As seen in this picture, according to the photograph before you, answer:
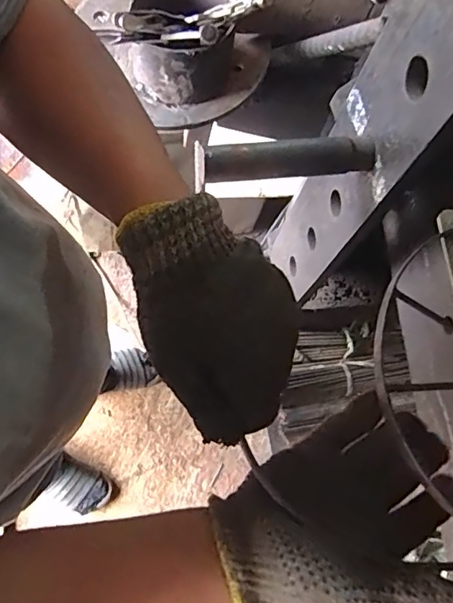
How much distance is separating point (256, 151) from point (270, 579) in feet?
1.091

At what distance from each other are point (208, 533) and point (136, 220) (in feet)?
0.620

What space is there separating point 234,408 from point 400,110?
11.08 inches

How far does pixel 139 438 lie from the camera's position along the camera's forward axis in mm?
1242

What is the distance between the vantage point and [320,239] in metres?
0.643

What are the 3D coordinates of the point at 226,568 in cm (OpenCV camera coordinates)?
(-0.3, 15.0, 28.4)

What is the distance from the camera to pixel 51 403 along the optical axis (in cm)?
33.6

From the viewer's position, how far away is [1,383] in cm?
28.4

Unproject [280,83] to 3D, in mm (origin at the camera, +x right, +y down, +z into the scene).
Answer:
(66, -292, 664)

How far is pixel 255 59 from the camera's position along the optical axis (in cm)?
57.8

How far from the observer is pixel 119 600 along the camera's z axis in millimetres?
274

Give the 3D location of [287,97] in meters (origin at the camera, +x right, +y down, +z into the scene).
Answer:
(0.074, -0.275, 0.668)

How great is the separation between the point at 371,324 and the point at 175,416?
1.882ft

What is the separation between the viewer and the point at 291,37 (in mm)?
587

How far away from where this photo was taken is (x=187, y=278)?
0.872 ft

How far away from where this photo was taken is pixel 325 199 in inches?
23.16
